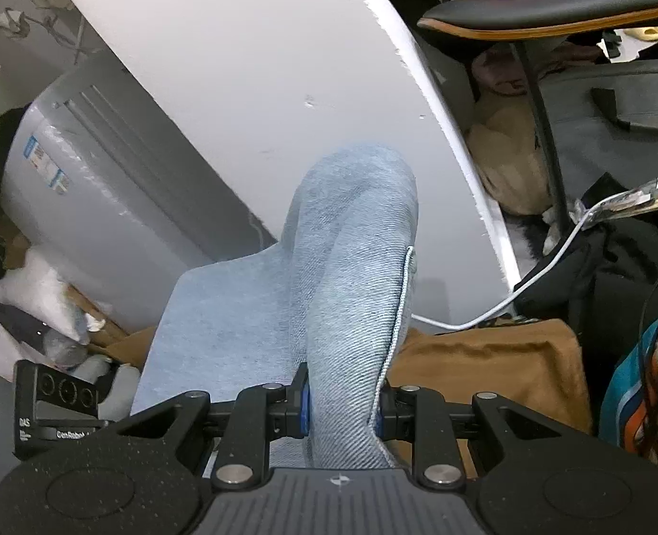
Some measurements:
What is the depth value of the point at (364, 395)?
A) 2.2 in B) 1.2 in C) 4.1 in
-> C)
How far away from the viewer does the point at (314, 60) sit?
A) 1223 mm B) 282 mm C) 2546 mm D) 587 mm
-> B)
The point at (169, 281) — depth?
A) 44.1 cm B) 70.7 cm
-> B)
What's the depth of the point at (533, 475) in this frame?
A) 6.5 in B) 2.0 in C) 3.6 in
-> B)
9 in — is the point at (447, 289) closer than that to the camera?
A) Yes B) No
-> B)
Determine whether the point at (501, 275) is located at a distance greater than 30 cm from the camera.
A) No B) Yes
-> B)
